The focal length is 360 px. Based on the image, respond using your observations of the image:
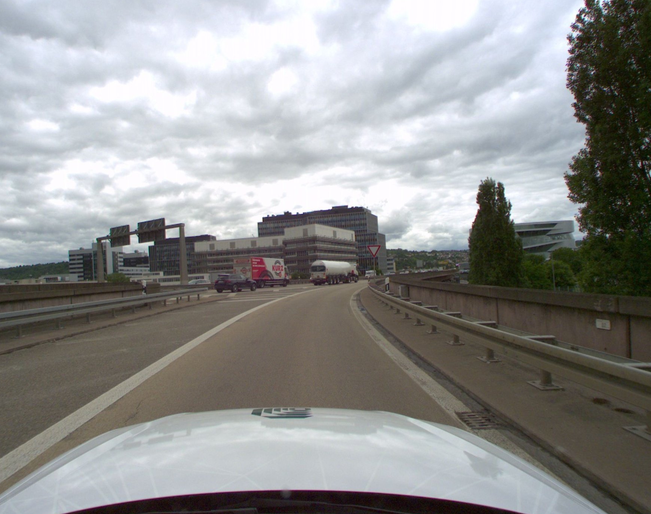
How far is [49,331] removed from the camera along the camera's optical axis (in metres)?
8.56

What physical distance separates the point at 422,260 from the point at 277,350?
7681cm

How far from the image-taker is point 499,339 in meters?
5.27

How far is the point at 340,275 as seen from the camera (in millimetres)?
54116

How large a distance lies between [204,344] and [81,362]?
93.4 inches

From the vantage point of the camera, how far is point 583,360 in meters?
3.71

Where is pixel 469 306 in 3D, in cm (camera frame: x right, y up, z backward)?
(340, -120, -937)

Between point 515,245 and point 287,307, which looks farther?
point 515,245

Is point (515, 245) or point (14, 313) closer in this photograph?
point (14, 313)

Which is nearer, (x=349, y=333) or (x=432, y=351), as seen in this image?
(x=432, y=351)

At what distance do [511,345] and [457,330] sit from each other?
1.70 m

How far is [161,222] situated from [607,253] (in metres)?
37.1

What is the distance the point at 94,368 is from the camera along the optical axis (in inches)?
217

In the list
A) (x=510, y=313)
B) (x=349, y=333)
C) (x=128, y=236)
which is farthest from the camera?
(x=128, y=236)

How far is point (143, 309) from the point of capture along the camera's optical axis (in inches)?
569

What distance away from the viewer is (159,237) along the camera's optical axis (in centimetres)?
3885

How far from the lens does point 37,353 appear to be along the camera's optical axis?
21.0ft

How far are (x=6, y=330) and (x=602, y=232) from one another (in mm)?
23162

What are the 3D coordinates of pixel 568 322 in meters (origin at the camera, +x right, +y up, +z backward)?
(3.55, -0.99, -5.96)

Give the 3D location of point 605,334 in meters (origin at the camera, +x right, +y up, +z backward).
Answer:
(3.59, -1.02, -5.28)

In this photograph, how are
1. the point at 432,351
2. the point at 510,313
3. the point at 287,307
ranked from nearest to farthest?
the point at 432,351 < the point at 510,313 < the point at 287,307

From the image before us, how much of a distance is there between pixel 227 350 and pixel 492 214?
181 feet

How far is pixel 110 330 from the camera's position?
30.3 feet
